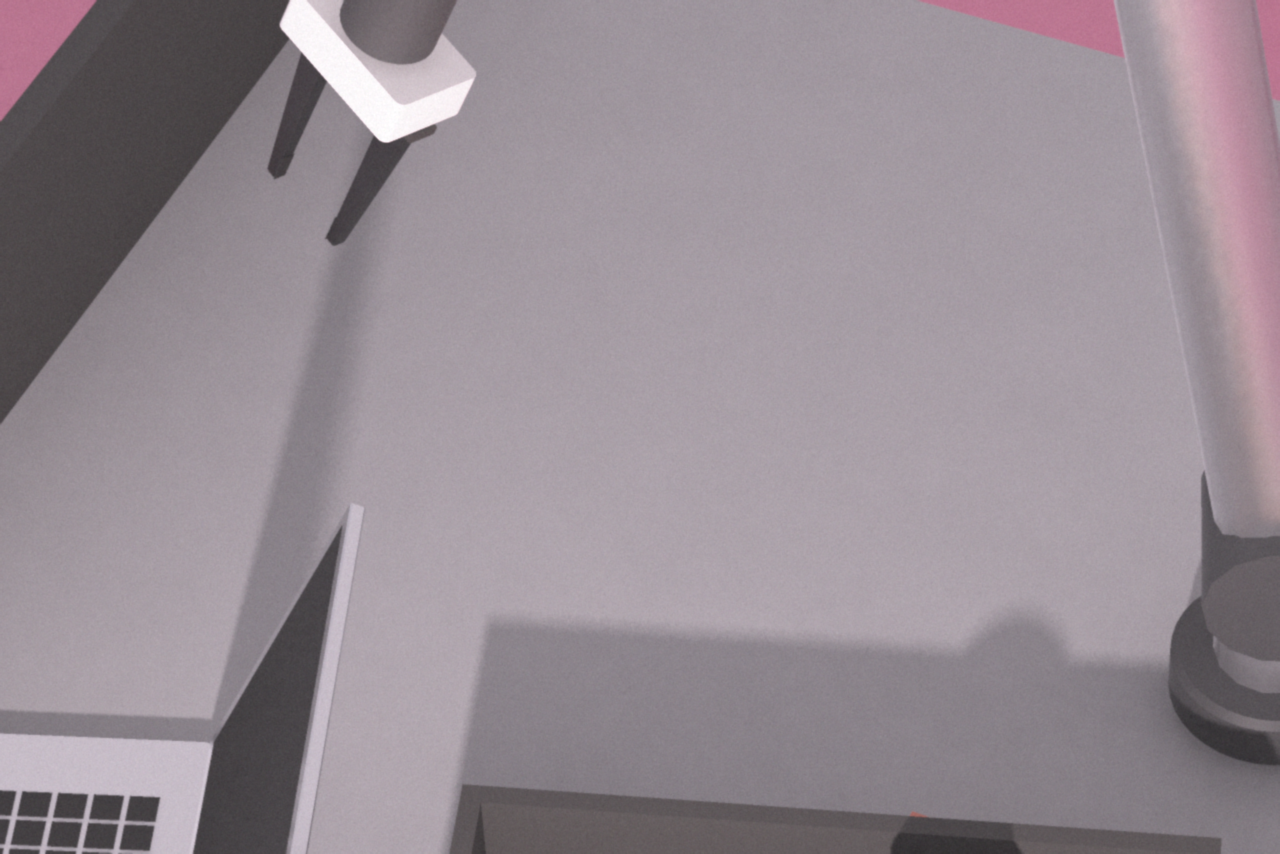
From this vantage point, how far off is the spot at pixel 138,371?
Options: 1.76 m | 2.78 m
2.78 m
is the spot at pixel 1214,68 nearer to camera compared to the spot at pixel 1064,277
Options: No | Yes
Yes
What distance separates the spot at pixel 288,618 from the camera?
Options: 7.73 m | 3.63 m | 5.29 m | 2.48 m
2.48 m
